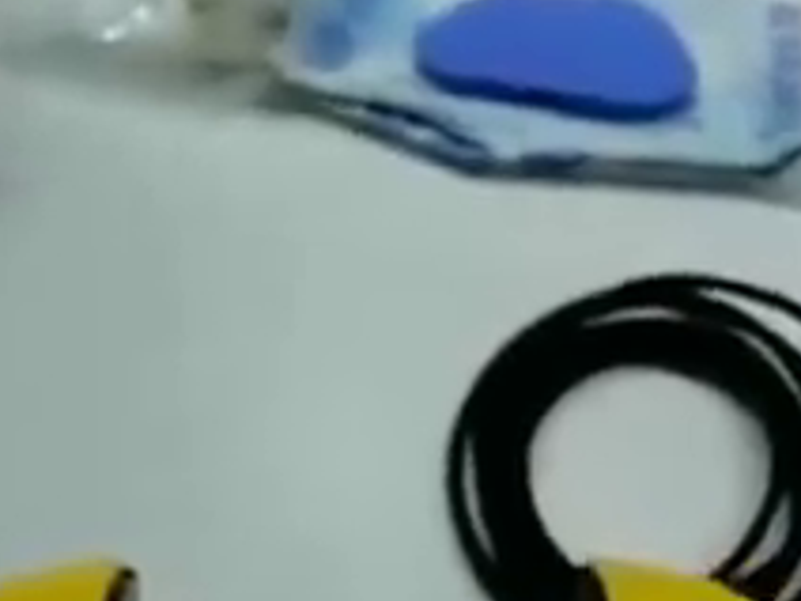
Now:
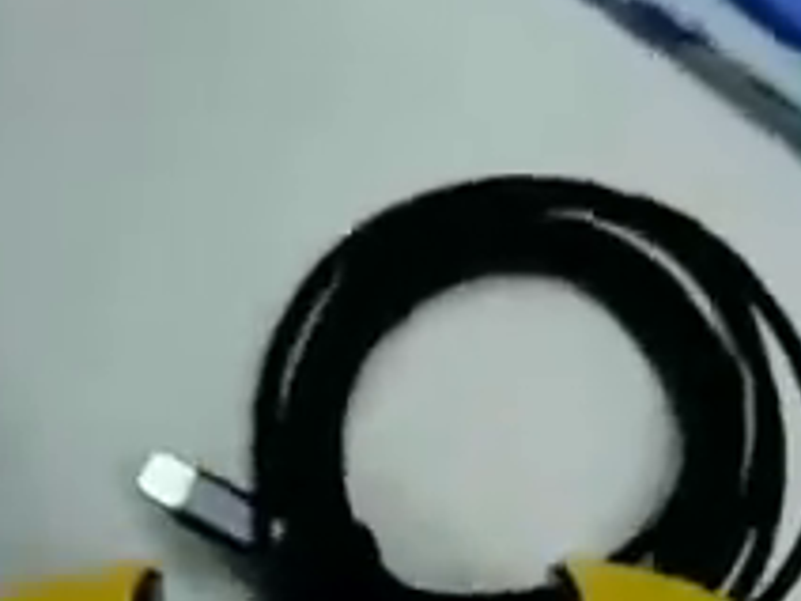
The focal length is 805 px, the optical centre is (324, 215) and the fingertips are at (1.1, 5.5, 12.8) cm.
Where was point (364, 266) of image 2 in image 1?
[486, 427]
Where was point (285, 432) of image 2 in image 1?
[500, 564]
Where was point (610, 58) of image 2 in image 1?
[530, 209]
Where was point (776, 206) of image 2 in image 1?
[704, 232]
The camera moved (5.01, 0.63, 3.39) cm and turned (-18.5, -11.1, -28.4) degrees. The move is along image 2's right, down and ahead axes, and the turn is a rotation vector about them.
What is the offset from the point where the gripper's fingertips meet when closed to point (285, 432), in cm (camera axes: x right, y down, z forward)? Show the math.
Same point in image 1: (500, 564)
Lens distortion: large, but it mostly cancels out here
Corrected for the turn = (500, 564) rotated by (18.5, 11.1, 28.4) degrees = (521, 376)
Parallax in x = 521 - 285 = 236 px
Pixels from centre = 521 - 324 = 197 px
Depth = (focal length * move right - pixels from centre * move ahead) / parallax = (805 * 5.01 - 197 * 3.39) / 236 = (4033.05 - 667.83) / 236 = 3365.22 / 236 = 14.3 cm
Right of the camera = (x - centre x) * depth / focal length = (285 - 324) * 14.3 / 805 = -0.7 cm
Down from the camera = (y - centre y) * depth / focal length = (432 - 215) * 14.3 / 805 = 3.9 cm
Offset = (right, down, depth) - fingertips = (-0.7, 3.9, 14.3) - (1.1, 5.5, 12.8) = (-1.8, -1.6, 1.5) cm
Between the fingers? maybe
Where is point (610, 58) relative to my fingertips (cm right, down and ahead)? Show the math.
Same point in image 1: (530, 209)
Lens distortion: too large to triangulate
Depth by eye: about 18.8 cm
Right of the camera: about 7.1 cm
Down from the camera: about -3.9 cm
Offset = (right, down, depth) - fingertips = (7.1, -3.9, 18.8) - (1.1, 5.5, 12.8) = (6.0, -9.4, 6.0) cm
Between the fingers? no
